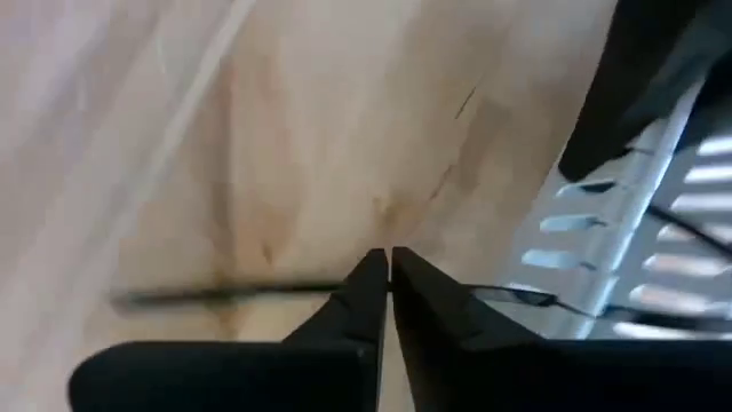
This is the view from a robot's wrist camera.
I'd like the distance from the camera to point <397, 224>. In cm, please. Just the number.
14.0
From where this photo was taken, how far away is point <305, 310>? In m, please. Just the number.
0.131
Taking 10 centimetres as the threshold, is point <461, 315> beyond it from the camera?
No
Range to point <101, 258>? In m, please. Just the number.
0.117
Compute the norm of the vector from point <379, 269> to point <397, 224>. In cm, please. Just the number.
5.3
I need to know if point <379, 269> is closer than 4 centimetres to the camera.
No
